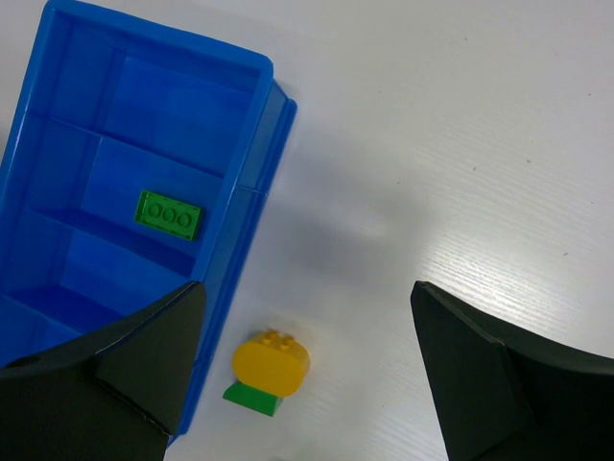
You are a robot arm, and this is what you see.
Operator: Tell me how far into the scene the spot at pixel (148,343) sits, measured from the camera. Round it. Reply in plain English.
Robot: Looks like 10 centimetres.
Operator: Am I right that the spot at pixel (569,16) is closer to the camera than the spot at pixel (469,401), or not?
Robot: no
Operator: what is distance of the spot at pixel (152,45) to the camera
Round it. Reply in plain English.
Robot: The spot at pixel (152,45) sits about 29 centimetres away.
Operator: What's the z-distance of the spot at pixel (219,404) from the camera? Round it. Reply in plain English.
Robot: Roughly 36 centimetres from the viewpoint.
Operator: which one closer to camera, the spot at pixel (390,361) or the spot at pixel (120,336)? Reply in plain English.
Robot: It looks like the spot at pixel (120,336) is nearer.
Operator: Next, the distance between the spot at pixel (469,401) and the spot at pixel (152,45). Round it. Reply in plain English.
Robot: Around 32 centimetres, point to point.
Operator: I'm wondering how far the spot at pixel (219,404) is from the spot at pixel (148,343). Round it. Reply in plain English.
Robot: It's about 30 centimetres.
